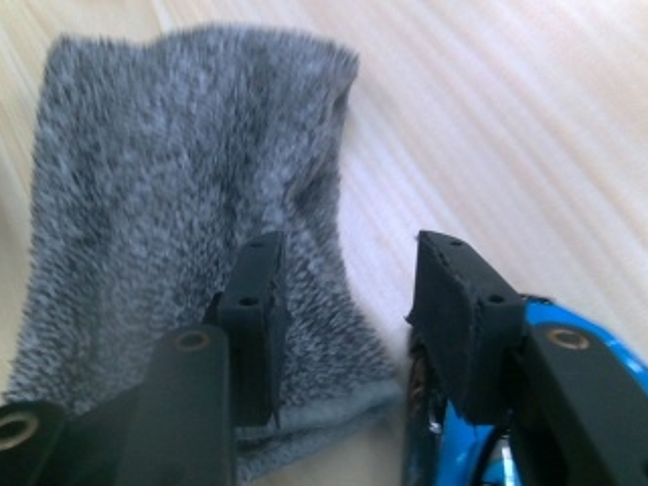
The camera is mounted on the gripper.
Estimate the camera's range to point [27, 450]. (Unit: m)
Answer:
0.049 m.
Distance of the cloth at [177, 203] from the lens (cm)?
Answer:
10.3 cm or so.
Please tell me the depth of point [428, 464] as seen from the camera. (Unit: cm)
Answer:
Looks like 10.3 cm.
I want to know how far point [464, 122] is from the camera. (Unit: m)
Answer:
I'd estimate 0.170 m.
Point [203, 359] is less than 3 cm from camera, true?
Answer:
No
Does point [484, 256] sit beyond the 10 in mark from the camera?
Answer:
No
